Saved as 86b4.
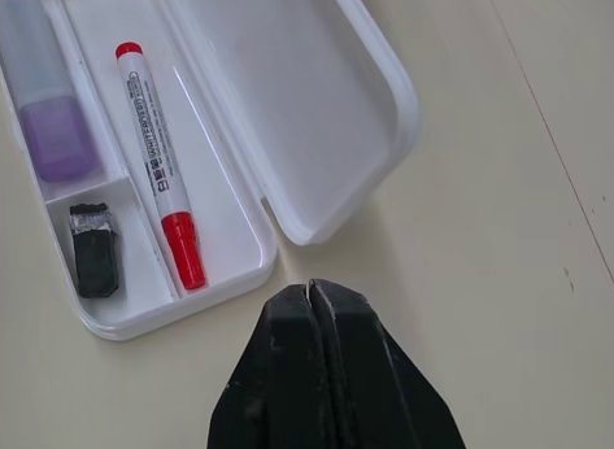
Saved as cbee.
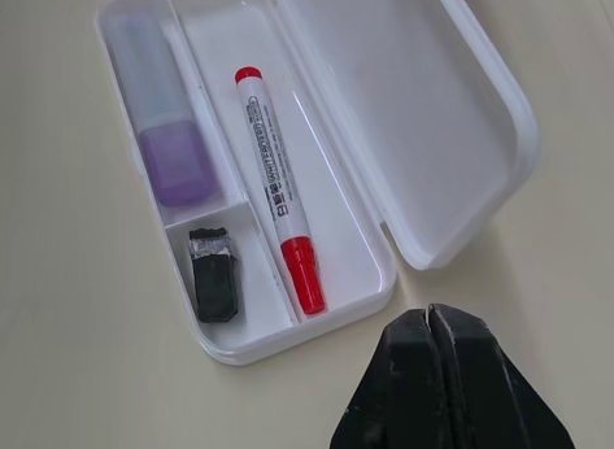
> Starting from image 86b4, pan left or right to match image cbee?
left
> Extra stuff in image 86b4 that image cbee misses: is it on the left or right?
right
